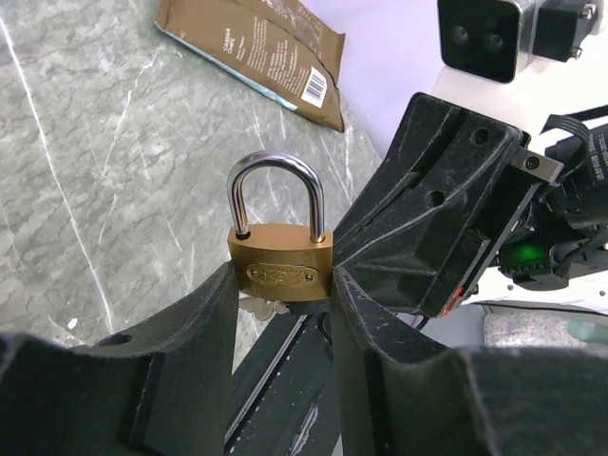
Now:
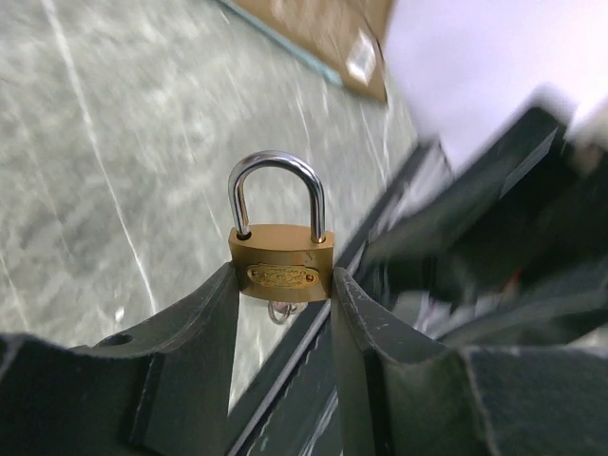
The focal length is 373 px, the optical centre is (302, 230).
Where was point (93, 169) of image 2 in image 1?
[47, 183]
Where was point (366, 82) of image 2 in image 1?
[322, 110]
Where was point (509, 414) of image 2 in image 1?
on the gripper
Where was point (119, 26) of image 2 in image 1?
[75, 59]
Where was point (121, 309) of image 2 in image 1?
[74, 317]
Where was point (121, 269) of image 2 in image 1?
[74, 278]
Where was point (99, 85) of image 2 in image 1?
[55, 109]
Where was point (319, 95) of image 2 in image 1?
[276, 121]
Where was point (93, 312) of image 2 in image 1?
[44, 319]
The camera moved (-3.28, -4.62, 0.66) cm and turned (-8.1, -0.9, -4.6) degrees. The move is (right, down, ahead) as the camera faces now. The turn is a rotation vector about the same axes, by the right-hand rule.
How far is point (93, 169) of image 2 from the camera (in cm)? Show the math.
Match in image 1: (47, 183)
Lens distortion: small
Without the rotation = (47, 183) rotated by (8.1, 0.9, 4.6) degrees = (54, 108)
Shift in y = 108 - 169 = -61 px
Pixels from centre = 108 - 230 = -122 px
Depth = (focal length × move down - pixels from centre × move ahead) / shift = (373 × (-4.62) - (-122) × 0.66) / (-61) = (-1723.26 - (-80.52)) / (-61) = -1642.74 / (-61) = 26.9 cm
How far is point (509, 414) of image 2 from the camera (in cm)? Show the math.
Match in image 1: it moves with the camera, so can't triangulate
Estimated depth ≈ 3.0 cm
